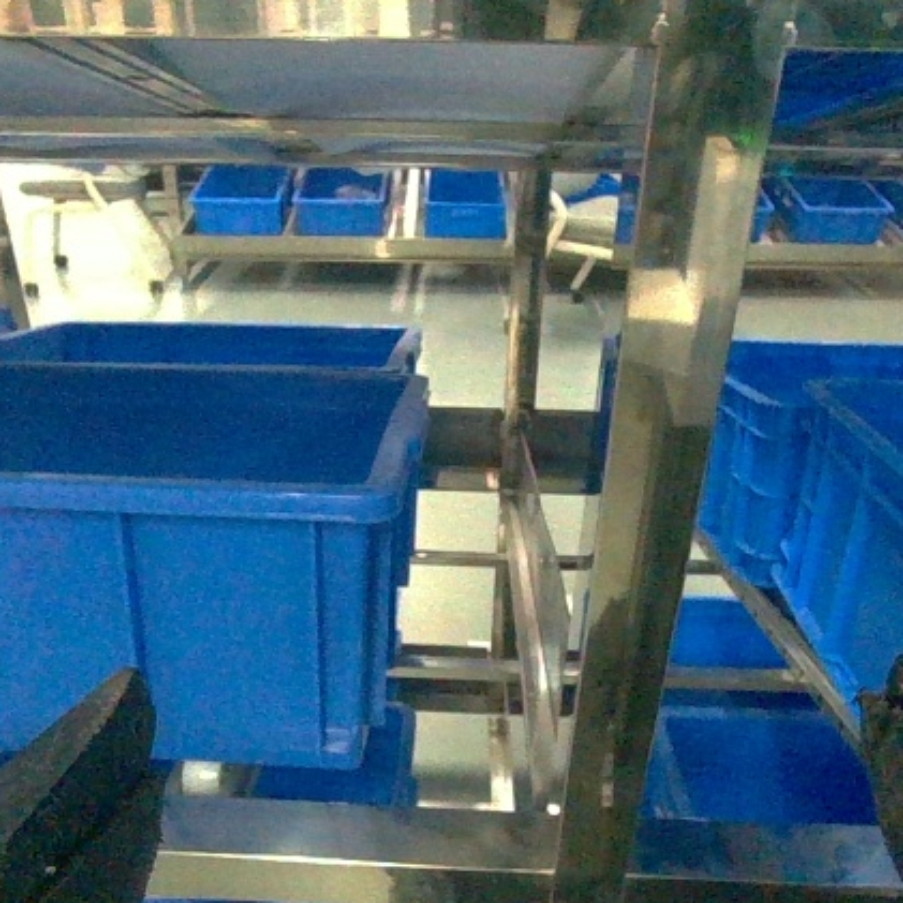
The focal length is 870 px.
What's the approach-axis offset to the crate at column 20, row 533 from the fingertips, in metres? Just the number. 0.301
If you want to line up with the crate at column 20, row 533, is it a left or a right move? left
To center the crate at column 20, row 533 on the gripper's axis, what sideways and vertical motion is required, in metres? left 0.222; down 0.169
